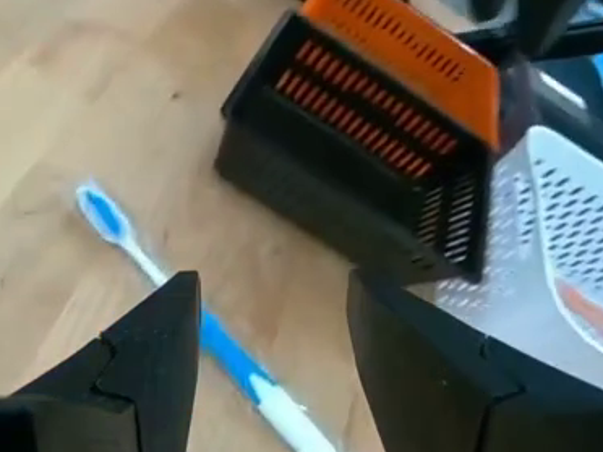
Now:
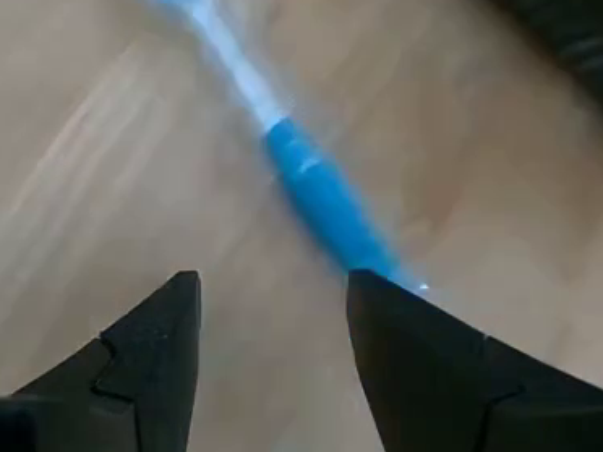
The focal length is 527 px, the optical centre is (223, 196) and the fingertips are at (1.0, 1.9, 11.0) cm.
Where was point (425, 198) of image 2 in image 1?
[261, 323]
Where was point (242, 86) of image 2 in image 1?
[152, 275]
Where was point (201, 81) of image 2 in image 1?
[132, 276]
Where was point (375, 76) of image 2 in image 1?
[222, 262]
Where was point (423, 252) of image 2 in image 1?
[266, 351]
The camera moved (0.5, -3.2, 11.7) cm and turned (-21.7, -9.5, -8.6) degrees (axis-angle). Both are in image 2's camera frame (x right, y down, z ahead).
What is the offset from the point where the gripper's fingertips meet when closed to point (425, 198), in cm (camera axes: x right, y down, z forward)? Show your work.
Same point in image 1: (261, 323)
Lens distortion: small
With the camera's turn undone = (261, 323) rotated by (21.7, 9.5, 8.6) degrees = (345, 132)
Disparity in x = 345 − 425 = -80 px
Pixels from centre = 345 − 223 = 122 px
Depth = (focal length × move right − pixels from centre × move ahead) ÷ disparity = (527 × 0.5 − 122 × 11.7) ÷ (-80) = (263.5 − 1427.4) ÷ (-80) = -1163.9 ÷ (-80) = 14.5 cm
Right of the camera = (x − centre x) × depth ÷ focal length = (425 − 223) × 14.5 ÷ 527 = 5.6 cm
Down from the camera = (y − centre y) × depth ÷ focal length = (198 − 196) × 14.5 ÷ 527 = 0.1 cm
Offset = (right, down, depth) − fingertips = (5.6, 0.1, 14.5) − (1.0, 1.9, 11.0) = (4.6, -1.8, 3.5) cm
Between the fingers? no
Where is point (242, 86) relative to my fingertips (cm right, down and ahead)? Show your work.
Same point in image 1: (152, 275)
Lens distortion: small, but the parallax is too slight for a reliable depth
Estimated depth ≈ 13.0 cm
Right of the camera = (x − centre x) × depth ÷ focal length = (242 − 223) × 13.0 ÷ 527 = 0.5 cm
Down from the camera = (y − centre y) × depth ÷ focal length = (86 − 196) × 13.0 ÷ 527 = -2.7 cm
Offset = (right, down, depth) − fingertips = (0.5, -2.7, 13.0) − (1.0, 1.9, 11.0) = (-0.5, -4.6, 2.0) cm
Between the fingers? no
